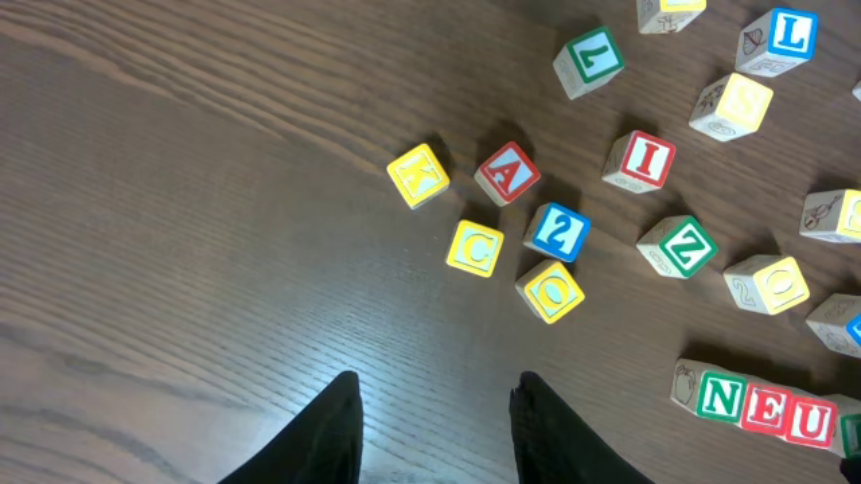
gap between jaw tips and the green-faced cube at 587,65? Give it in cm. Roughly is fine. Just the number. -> 25
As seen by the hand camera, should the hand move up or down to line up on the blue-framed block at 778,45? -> up
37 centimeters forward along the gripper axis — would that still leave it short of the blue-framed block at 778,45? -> no
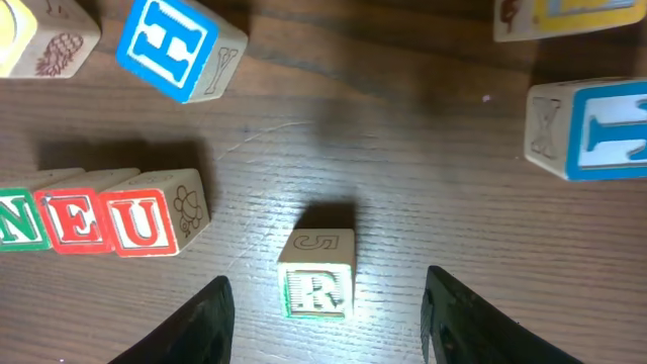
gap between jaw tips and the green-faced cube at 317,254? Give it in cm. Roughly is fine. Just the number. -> 4
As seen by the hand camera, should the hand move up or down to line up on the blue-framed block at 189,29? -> up
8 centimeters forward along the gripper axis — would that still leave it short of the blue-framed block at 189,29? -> no
